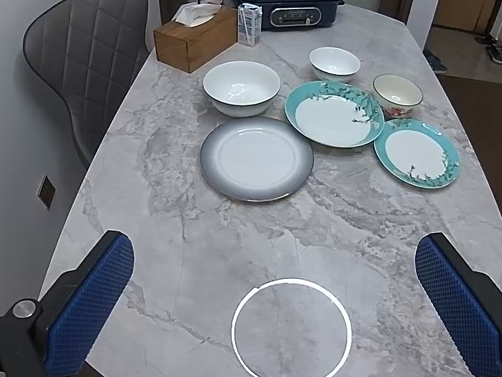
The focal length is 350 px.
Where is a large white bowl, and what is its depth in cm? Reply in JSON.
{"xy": [241, 88], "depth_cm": 78.9}
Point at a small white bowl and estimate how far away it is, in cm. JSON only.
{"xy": [335, 63], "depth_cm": 83.1}
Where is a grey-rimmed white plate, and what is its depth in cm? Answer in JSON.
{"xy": [257, 158], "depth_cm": 65.6}
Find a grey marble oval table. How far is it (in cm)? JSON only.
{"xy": [173, 227], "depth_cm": 53.6}
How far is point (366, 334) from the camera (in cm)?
42.3
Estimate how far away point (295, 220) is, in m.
0.561
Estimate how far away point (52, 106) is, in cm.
108.1
